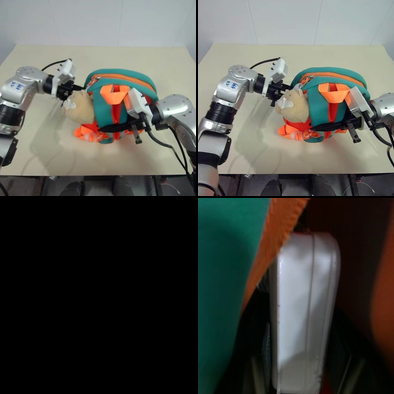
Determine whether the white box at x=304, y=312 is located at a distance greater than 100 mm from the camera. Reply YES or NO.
NO
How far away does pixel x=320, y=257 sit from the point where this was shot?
59 mm
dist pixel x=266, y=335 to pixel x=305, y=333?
16 mm
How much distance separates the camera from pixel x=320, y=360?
72 mm
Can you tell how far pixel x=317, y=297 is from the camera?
62 mm
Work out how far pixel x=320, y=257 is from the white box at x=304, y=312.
22 mm
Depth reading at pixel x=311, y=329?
66 mm
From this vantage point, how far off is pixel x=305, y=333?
66 mm
